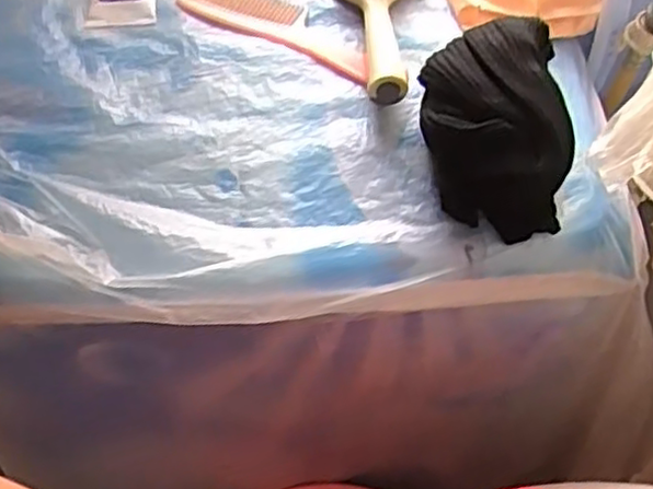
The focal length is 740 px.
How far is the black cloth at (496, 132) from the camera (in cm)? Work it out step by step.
Opposite edges: (470, 28), (523, 242)
True size ≈ 15.9 cm
Size in the image = √((523 - 470)² + (242 - 28)²) = 220 px
Distance = focal length · true size / size in the image = 740 · 15.9 / 220 = 53.5 cm
